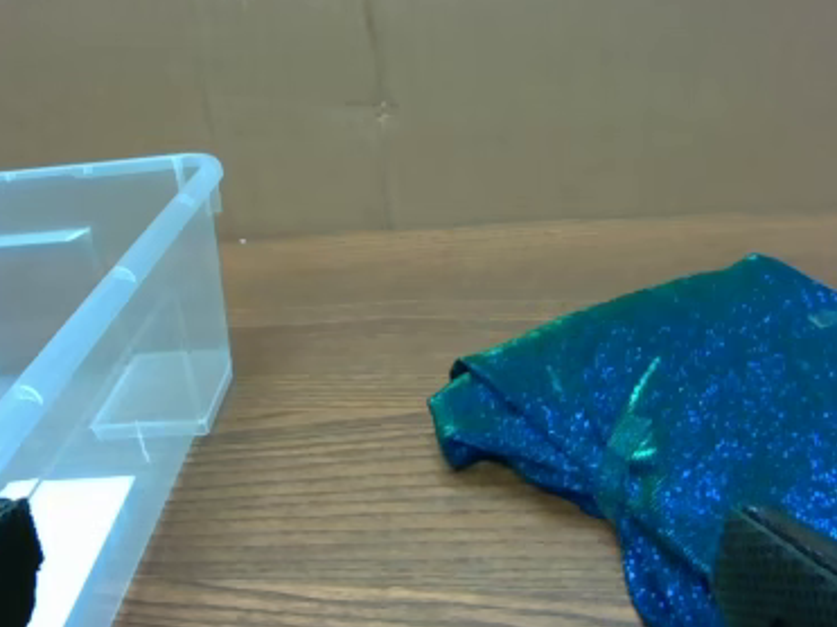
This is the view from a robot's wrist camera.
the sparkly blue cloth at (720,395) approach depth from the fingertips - 20.8 cm
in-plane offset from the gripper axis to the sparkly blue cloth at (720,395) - right by 15.6 cm; down by 11.7 cm
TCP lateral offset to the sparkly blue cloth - right by 15.6 cm
